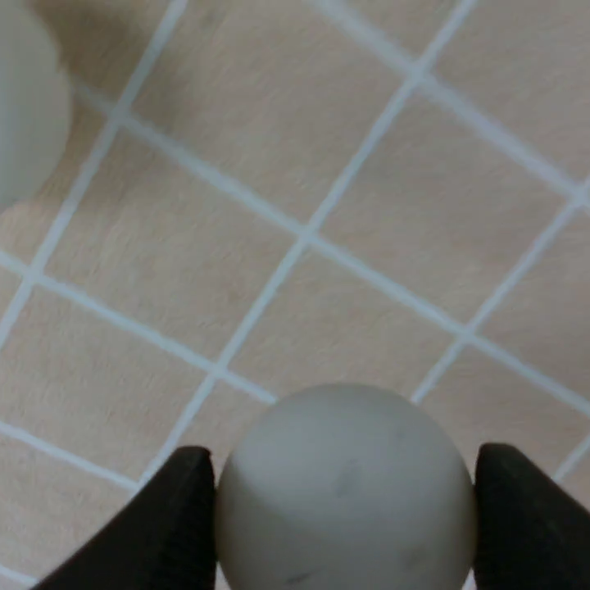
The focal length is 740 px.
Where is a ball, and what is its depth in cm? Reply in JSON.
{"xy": [347, 505], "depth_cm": 10.2}
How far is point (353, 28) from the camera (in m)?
0.16
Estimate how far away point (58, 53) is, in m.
0.15
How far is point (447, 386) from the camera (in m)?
0.19
